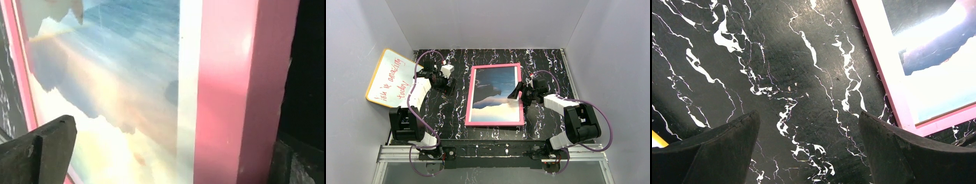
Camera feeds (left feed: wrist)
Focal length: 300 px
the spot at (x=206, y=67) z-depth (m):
0.099
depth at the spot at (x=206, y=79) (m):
0.101
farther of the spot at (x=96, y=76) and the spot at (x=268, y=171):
spot at (x=96, y=76)
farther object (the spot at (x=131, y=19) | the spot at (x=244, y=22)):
spot at (x=131, y=19)
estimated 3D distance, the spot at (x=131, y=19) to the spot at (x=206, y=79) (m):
0.096
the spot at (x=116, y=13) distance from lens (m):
0.192
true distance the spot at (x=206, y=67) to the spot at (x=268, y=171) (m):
0.044
